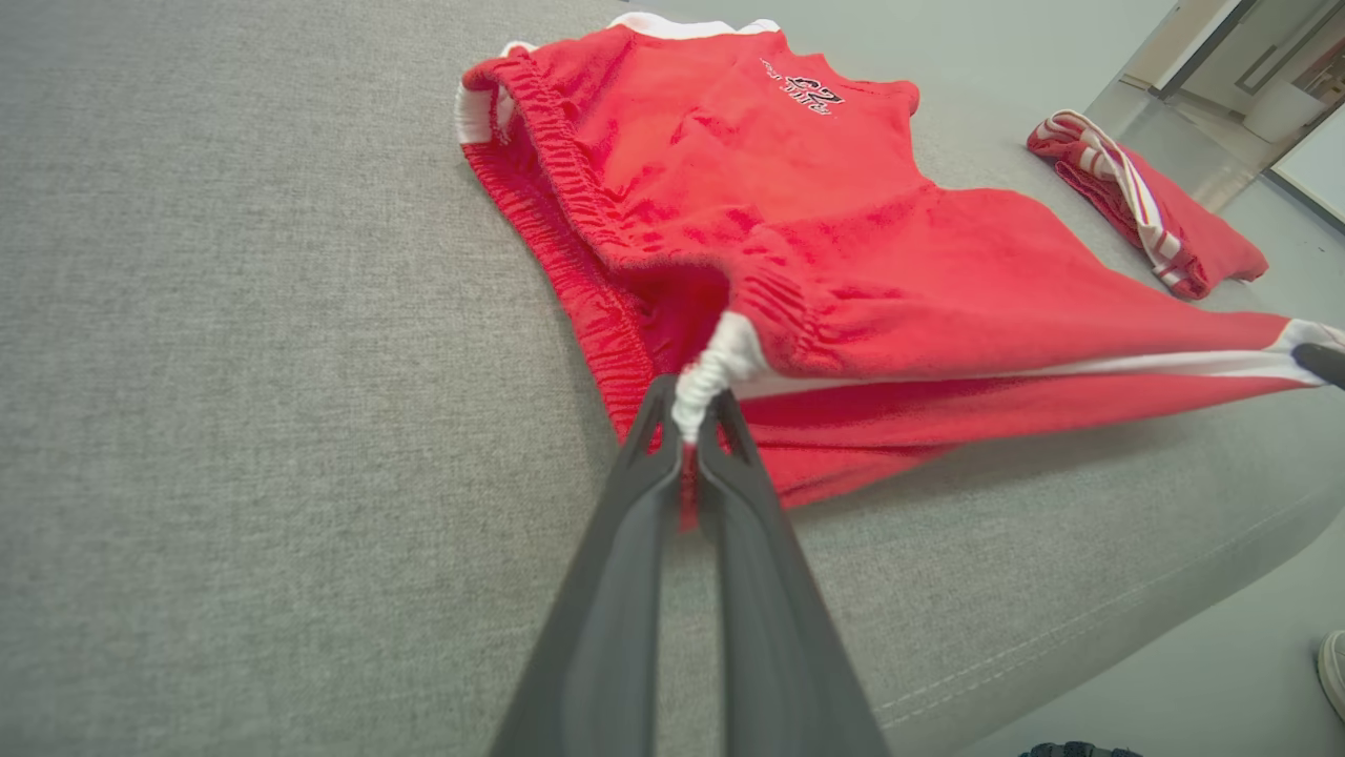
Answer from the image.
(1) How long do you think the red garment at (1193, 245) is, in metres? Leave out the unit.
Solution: 0.170
